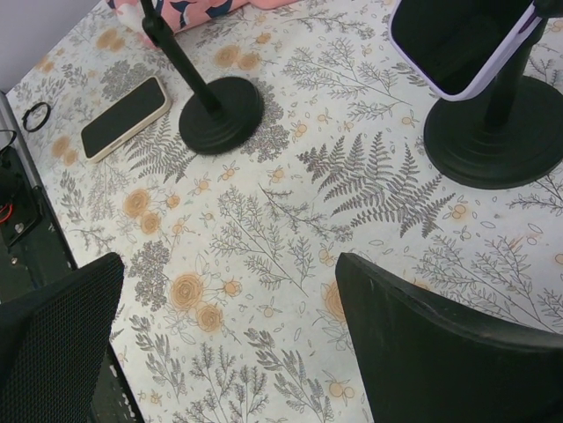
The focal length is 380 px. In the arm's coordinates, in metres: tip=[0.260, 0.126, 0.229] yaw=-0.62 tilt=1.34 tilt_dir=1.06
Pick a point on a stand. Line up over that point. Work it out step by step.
Stand: at (222, 112)
Where the gripper would land: (337, 335)
Offset right in the image ≈ -0.104 m
Offset up in the image ≈ 0.263 m
Image right, in the arm's axes = (cos(yaw), sin(yaw)) = (cos(-0.62), sin(-0.62)) = (0.814, -0.581)
Image up, in the arm's axes = (-sin(yaw), cos(yaw)) = (0.581, 0.814)
Move = offset right × image right + offset up × image up = -0.104 × (0.814, -0.581) + 0.263 × (0.581, 0.814) = (0.068, 0.275) m
Target = tip + move = (0.260, 0.126) + (0.068, 0.275) = (0.328, 0.401) m
Length of the move = √(0.068² + 0.275²) = 0.283 m
Lined up before moving (within 0.02 m)? 0.283 ≥ 0.02, so no
